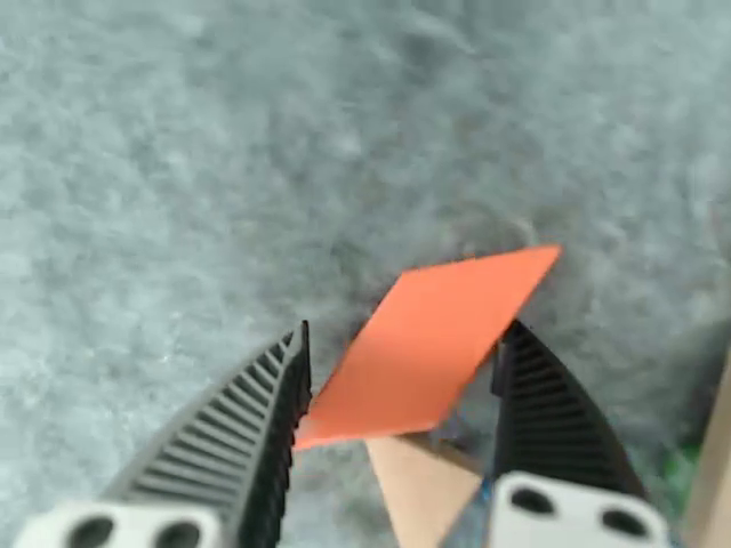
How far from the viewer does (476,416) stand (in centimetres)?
12.9

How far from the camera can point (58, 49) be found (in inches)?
4.65

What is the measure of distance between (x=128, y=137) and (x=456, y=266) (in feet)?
0.268

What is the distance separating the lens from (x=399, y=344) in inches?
4.60

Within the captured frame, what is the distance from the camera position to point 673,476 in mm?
130

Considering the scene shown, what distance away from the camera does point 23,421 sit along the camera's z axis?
13.8 centimetres

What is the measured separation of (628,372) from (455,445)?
0.150 ft

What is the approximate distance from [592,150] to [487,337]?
48mm

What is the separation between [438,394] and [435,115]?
6.2 centimetres

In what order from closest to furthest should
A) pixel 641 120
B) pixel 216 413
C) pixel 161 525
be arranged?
pixel 161 525 < pixel 216 413 < pixel 641 120

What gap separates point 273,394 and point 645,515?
0.063m

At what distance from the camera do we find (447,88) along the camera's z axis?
11.5 cm

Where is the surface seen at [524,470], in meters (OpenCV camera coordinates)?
(0.025, 0.031, 0.082)

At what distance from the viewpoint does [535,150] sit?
0.381ft

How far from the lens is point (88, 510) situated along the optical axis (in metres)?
0.071

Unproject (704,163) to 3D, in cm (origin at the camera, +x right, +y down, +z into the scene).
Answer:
(7.6, -2.5, 11.5)

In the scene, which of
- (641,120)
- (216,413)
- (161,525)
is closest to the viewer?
(161,525)

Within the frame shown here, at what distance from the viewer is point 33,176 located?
124mm

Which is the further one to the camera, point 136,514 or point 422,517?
point 422,517

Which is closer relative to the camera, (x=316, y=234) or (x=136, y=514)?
(x=136, y=514)

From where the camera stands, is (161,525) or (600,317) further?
(600,317)

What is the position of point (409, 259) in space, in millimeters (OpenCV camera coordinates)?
(11, -4, 123)

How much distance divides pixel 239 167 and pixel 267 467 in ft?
0.224
